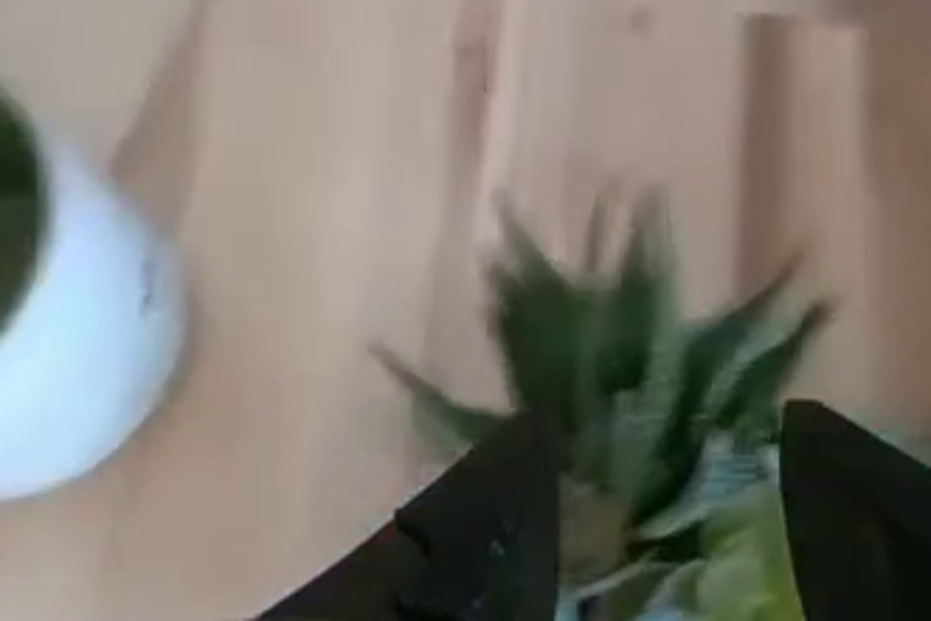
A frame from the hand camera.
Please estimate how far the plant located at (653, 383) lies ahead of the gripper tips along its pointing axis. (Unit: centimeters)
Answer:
6.7
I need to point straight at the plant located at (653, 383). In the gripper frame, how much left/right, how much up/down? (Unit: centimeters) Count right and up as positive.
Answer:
(0.2, -2.6)
